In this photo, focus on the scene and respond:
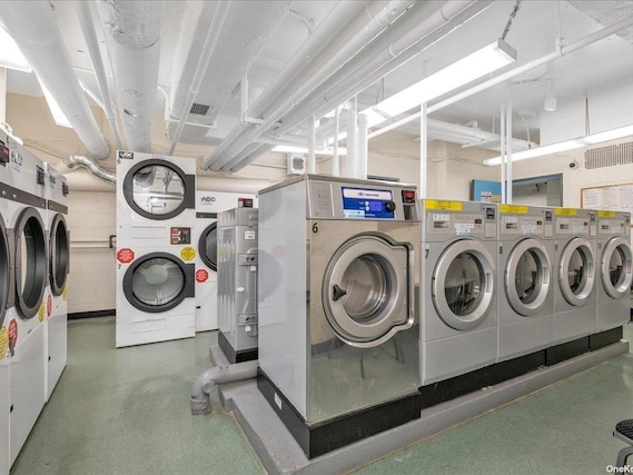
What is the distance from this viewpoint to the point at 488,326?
7.83 feet

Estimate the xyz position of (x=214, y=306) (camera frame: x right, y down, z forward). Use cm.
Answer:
(-141, 95, 429)

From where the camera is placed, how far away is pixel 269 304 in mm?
2104

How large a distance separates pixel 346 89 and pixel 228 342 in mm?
2375

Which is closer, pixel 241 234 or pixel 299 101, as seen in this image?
pixel 299 101

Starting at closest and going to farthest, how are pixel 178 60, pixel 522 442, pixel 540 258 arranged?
pixel 522 442 → pixel 178 60 → pixel 540 258

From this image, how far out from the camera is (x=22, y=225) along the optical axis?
1.74 meters

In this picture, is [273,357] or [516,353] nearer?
[273,357]

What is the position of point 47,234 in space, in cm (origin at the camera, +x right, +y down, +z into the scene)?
(-198, -3, 227)

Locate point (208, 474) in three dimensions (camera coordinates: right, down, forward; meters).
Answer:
(-0.60, 1.30, 1.72)

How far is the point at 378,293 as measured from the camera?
79.7 inches

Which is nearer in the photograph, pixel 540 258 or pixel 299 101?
pixel 299 101

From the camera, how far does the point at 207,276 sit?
13.9 feet

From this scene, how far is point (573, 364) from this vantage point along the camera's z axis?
289 cm

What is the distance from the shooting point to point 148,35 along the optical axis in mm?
1678

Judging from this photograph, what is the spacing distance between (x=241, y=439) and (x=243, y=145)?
2.91 metres

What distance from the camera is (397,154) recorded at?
244 inches

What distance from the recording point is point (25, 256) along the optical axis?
6.73 feet

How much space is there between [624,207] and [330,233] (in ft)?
18.1

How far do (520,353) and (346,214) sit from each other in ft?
6.65

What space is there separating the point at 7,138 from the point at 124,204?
2.13 meters

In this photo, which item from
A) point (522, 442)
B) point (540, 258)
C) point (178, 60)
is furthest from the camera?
point (540, 258)

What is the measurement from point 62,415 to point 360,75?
3147 millimetres
